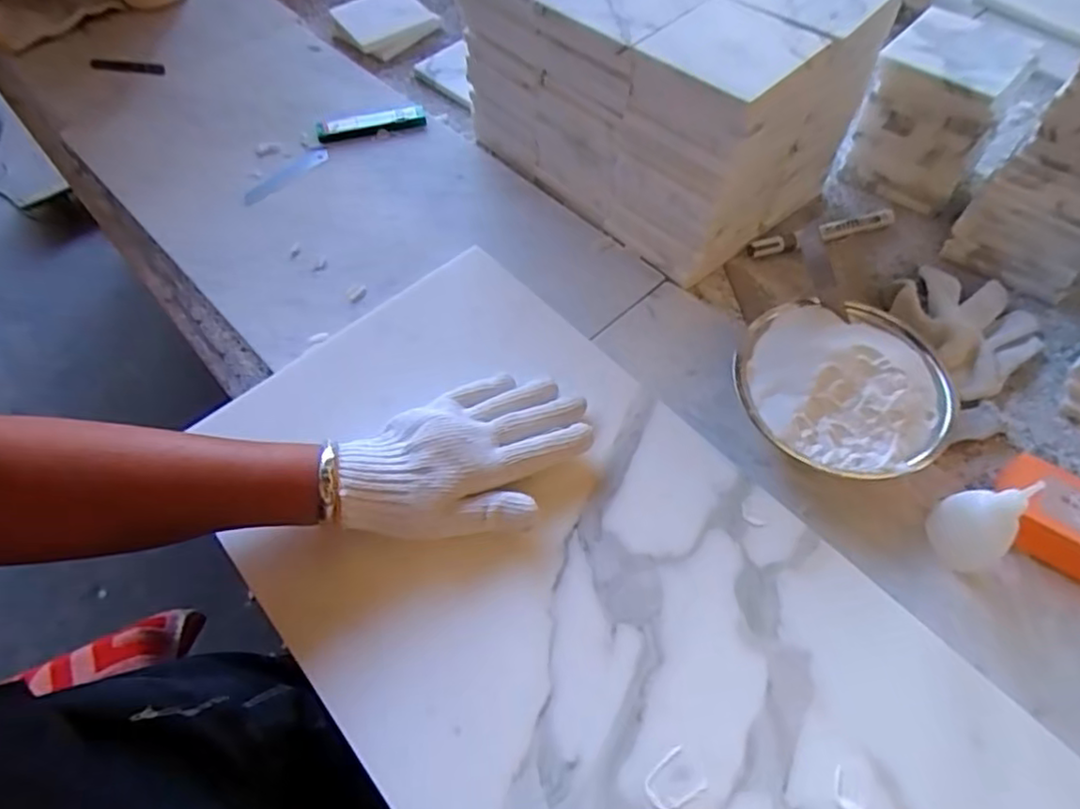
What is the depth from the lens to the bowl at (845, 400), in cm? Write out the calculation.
Opposite edges: (735, 387), (955, 389)
Actual size across the line of sight ≈ 16.1 cm
Size in pixels = sqrt((955 - 735)^2 + (389 - 387)^2) = 220 px
Focal length ≈ 640 px
Depth = focal length * actual size / size in pixels = 640 * 16.1 / 220 = 46.8 cm
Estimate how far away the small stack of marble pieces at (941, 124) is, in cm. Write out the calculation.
Opposite edges: (980, 20), (877, 194)
Actual size across the line of sight ≈ 18.9 cm
Size in pixels = sqrt((980 - 877)^2 + (194 - 20)^2) = 202 px
Depth = focal length * actual size / size in pixels = 640 * 18.9 / 202 = 59.9 cm
